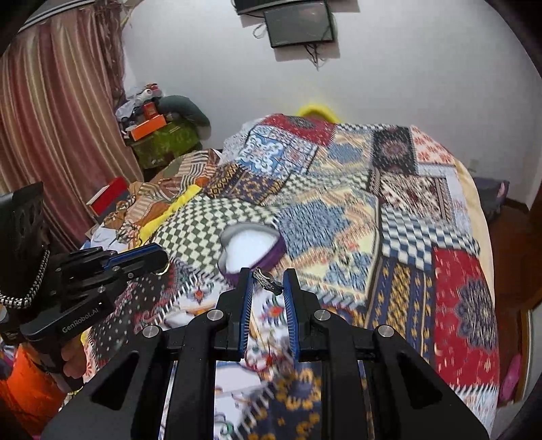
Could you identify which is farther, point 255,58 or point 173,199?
point 255,58

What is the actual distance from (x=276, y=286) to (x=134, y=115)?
5.938 feet

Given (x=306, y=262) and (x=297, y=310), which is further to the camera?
(x=306, y=262)

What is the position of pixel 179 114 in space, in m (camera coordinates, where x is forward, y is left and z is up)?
(1.396, 0.666, 0.859)

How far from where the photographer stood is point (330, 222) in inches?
12.62

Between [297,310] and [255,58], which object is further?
[255,58]

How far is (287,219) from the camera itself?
1.152ft

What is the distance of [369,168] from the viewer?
0.457 meters

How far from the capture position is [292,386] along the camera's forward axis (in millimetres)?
144

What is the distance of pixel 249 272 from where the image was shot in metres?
0.114

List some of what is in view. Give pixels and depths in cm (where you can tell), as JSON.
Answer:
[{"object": "bedspread", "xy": [406, 237], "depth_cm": 25.2}, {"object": "dark silver ring", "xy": [267, 281]}]

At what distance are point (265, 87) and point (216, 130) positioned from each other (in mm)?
590

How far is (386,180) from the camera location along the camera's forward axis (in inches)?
15.77

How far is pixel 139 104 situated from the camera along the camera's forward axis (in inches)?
49.50

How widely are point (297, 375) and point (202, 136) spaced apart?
6.329 feet

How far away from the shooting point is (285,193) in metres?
0.482

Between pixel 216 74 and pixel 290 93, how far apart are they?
595 mm

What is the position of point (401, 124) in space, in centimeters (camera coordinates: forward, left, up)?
(101.7, -88.5, 64.1)
